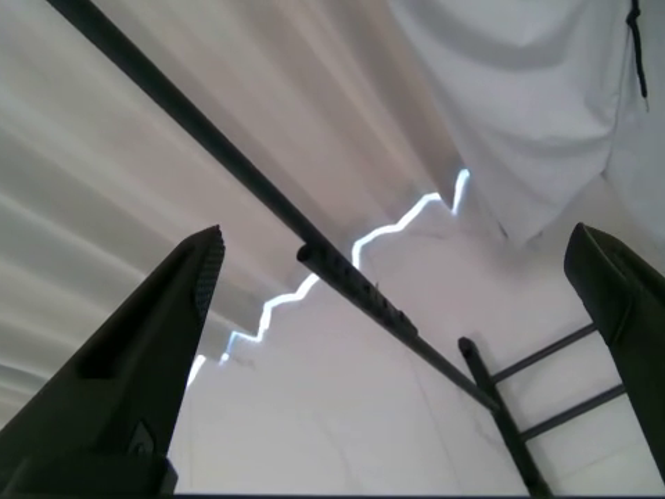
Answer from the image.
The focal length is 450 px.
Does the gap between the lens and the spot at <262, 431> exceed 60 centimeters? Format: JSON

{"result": true}

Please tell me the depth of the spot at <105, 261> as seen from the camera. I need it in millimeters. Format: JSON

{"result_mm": 1270}

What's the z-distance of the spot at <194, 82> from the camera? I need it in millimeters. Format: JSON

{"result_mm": 1054}

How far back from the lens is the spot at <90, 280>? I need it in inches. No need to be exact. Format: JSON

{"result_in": 51}

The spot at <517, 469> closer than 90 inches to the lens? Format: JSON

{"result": true}

